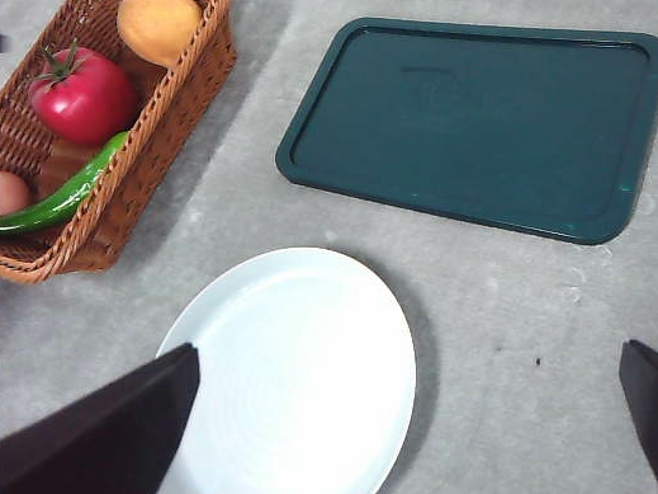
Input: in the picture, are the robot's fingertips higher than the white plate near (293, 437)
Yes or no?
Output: Yes.
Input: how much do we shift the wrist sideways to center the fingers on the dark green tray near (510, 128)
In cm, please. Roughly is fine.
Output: 7 centimeters right.
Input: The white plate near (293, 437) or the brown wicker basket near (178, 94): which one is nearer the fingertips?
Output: The white plate.
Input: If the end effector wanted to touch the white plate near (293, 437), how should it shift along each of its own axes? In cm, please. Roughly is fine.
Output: 7 centimeters left, 17 centimeters down, 17 centimeters forward.
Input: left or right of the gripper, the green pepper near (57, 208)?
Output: Left.
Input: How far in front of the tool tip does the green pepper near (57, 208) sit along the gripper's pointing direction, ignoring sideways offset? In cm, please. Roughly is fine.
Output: About 32 centimeters.
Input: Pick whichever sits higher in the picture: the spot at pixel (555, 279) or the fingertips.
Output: The spot at pixel (555, 279).
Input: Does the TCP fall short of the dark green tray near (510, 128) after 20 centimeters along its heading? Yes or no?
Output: Yes.
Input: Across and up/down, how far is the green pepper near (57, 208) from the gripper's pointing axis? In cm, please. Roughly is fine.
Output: 28 centimeters left, 8 centimeters down.
